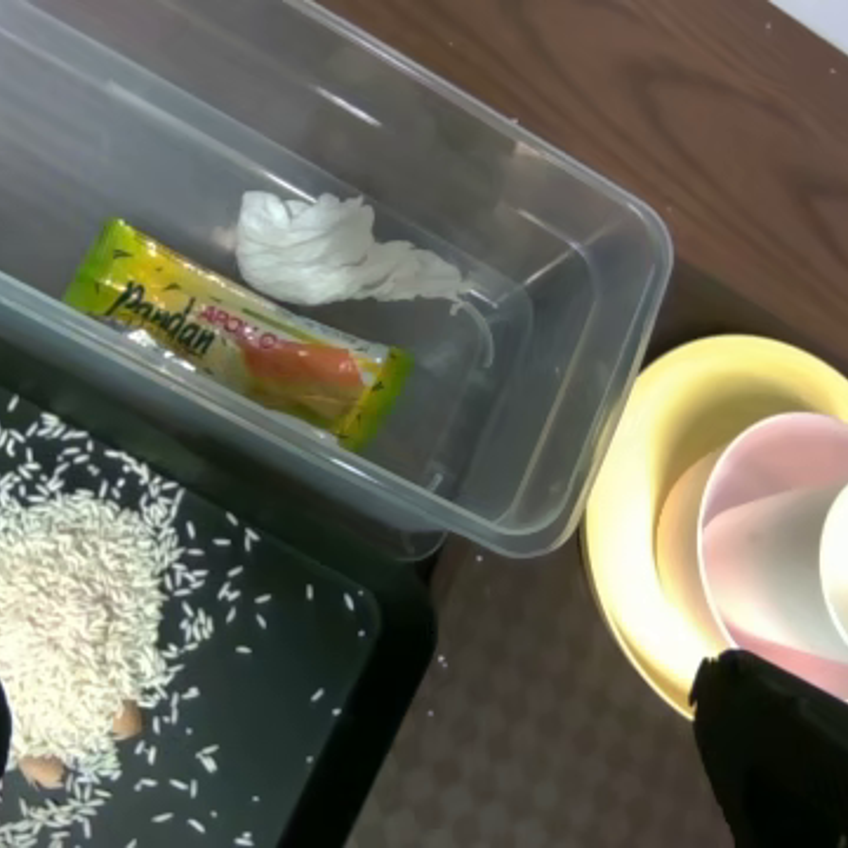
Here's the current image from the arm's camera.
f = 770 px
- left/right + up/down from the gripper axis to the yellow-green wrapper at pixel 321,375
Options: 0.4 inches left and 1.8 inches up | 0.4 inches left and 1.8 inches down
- 0.4 inches left and 1.8 inches down
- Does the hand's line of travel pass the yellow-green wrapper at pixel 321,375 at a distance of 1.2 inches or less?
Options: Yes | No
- No
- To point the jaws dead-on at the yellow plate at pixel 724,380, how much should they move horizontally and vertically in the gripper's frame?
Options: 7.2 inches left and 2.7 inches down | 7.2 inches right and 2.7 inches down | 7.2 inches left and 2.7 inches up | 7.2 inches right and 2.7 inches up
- 7.2 inches right and 2.7 inches down
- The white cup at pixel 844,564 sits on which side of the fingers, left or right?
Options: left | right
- right
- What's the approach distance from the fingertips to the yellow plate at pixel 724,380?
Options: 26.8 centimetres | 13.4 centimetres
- 26.8 centimetres
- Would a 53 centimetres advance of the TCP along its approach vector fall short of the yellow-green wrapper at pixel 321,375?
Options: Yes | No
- No
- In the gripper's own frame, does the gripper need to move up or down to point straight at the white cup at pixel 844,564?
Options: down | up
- down
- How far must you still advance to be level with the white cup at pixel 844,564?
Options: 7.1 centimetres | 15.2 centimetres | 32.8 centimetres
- 15.2 centimetres
